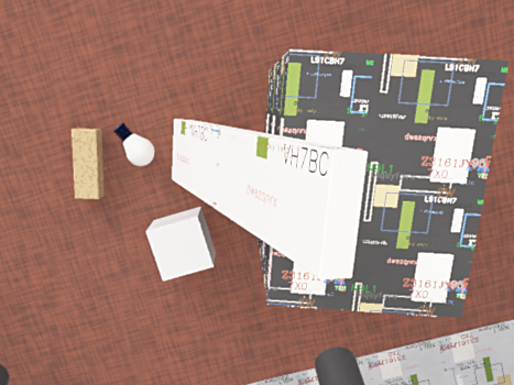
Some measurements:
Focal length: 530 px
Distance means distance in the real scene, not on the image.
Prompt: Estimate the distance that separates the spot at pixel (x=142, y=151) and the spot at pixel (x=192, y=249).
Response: approximately 87 mm

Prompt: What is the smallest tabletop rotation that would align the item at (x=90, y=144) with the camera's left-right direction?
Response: approximately 88°

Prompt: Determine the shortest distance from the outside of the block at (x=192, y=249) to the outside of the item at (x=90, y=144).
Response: approximately 47 mm

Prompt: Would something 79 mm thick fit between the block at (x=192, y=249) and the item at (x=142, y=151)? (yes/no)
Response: no

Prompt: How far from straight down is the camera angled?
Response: approximately 9°

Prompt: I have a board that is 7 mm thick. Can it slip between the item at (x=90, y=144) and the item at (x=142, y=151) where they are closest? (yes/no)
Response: yes

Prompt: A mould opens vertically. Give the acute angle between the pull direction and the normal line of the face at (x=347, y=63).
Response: approximately 0°

